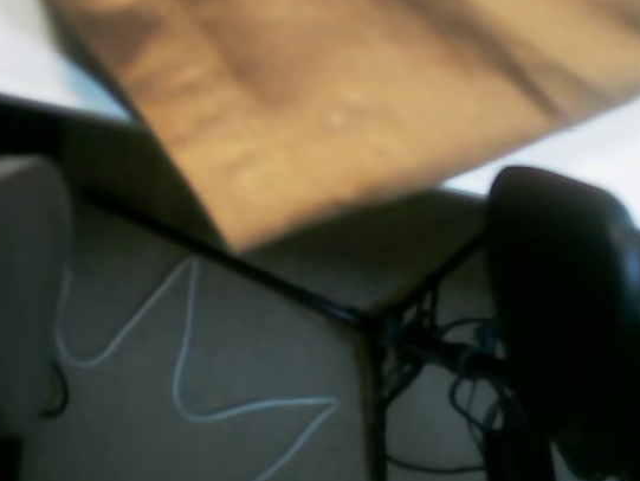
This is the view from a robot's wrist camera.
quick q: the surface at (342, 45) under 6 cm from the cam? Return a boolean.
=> false
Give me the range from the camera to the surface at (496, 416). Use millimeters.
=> I'd say 956 mm.
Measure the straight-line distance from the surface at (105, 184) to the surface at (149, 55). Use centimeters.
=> Roughly 72.0 cm.
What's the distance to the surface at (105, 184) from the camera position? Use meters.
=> About 0.814 m.
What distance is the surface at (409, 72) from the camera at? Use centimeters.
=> Roughly 15.0 cm.
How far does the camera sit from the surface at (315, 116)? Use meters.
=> 0.146 m.
